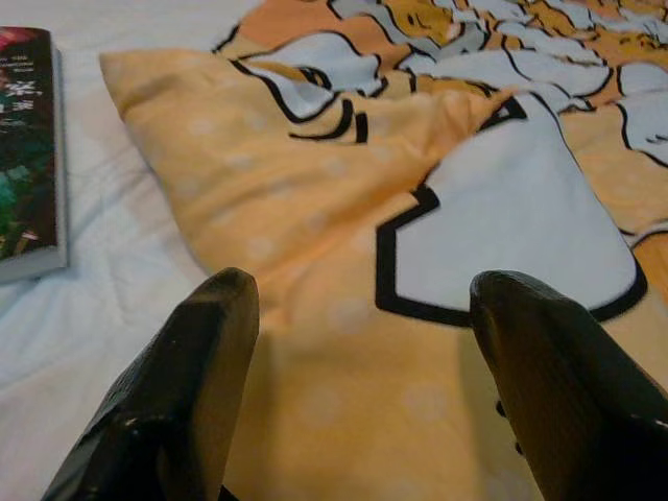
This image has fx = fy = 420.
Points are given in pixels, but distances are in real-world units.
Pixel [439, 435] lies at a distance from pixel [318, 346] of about 3.9 cm.
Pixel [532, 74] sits 41.0 cm from the camera.
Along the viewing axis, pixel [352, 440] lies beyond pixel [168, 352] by 4.0 cm.
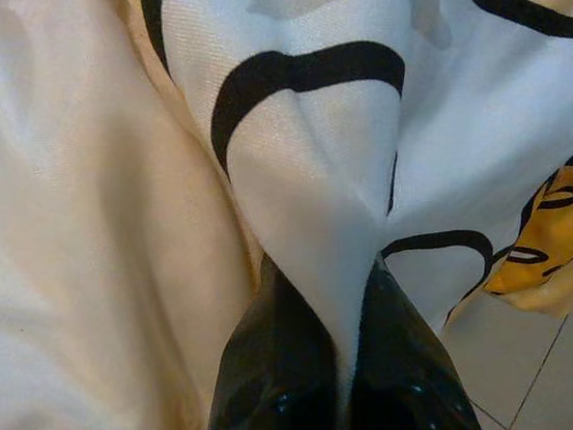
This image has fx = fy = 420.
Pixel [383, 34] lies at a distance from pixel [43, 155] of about 7.6 cm.
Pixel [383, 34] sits 7.0 cm from the camera.
